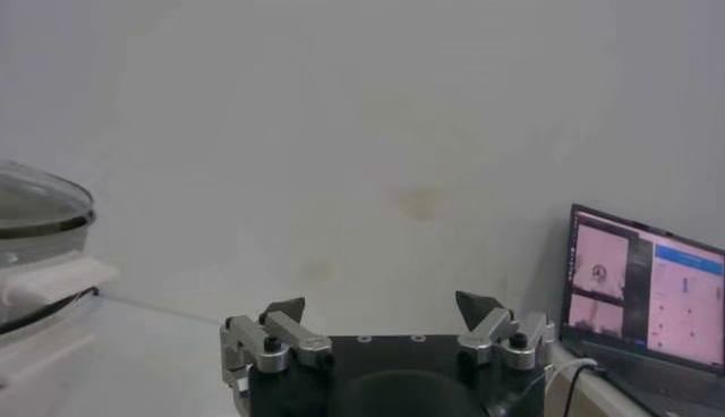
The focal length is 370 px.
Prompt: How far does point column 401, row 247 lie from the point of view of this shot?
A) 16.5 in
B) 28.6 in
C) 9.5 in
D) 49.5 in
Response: B

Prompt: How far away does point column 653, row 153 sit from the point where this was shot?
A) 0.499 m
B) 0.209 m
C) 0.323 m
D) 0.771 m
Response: D

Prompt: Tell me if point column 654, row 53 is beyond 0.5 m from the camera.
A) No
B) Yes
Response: B

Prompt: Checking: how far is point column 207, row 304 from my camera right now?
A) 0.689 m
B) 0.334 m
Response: A

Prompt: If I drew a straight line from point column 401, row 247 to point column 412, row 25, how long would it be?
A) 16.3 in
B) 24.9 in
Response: A

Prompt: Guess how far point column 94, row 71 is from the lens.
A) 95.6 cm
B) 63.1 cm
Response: B

